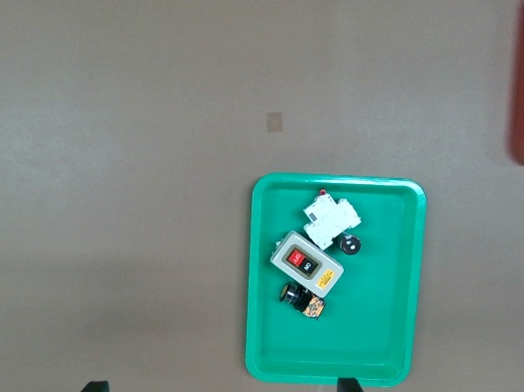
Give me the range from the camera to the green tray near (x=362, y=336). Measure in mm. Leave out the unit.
631
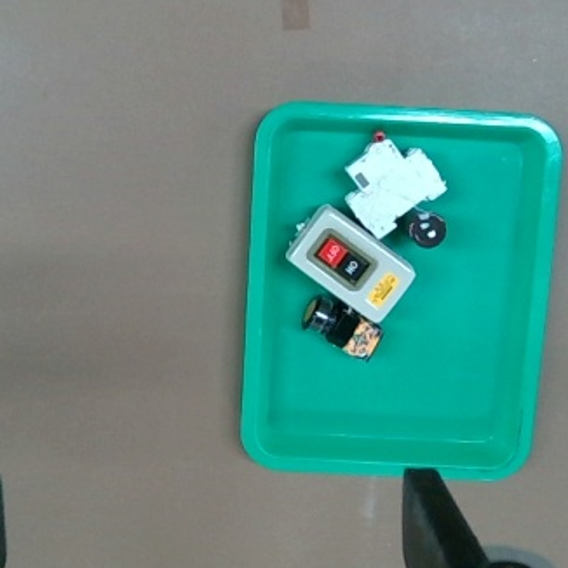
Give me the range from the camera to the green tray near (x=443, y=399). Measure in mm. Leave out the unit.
632
